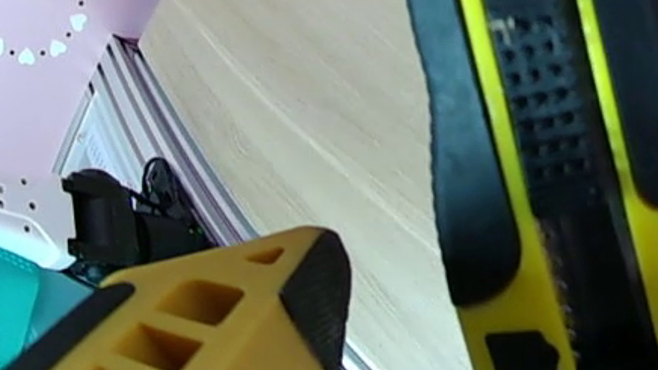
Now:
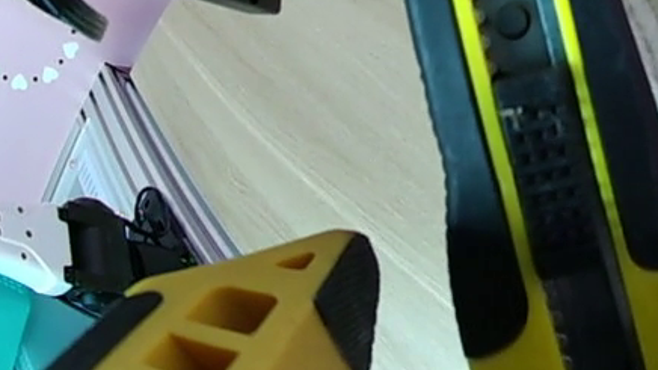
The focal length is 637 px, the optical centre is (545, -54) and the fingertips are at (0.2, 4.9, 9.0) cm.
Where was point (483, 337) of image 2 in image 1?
[472, 283]
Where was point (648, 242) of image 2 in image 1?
[657, 178]
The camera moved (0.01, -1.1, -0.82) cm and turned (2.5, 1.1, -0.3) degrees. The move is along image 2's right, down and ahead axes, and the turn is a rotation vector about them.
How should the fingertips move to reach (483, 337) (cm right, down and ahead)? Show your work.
In image 1: (472, 283)
Lens distortion: too large to triangulate
Depth by eye ≈ 8.4 cm
Right of the camera ≈ -1.0 cm
Down from the camera ≈ 6.1 cm
Offset = (right, down, depth) − fingertips = (-1.0, 6.1, 8.4) − (0.2, 4.9, 9.0) = (-1.2, 1.2, -0.6) cm
Between the fingers? yes
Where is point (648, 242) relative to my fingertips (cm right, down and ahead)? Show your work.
In image 1: (657, 178)
Lens distortion: too large to triangulate
Depth by eye ≈ 8.6 cm
Right of the camera ≈ 1.5 cm
Down from the camera ≈ 4.4 cm
Offset = (right, down, depth) − fingertips = (1.5, 4.4, 8.6) − (0.2, 4.9, 9.0) = (1.3, -0.5, -0.4) cm
Between the fingers? yes
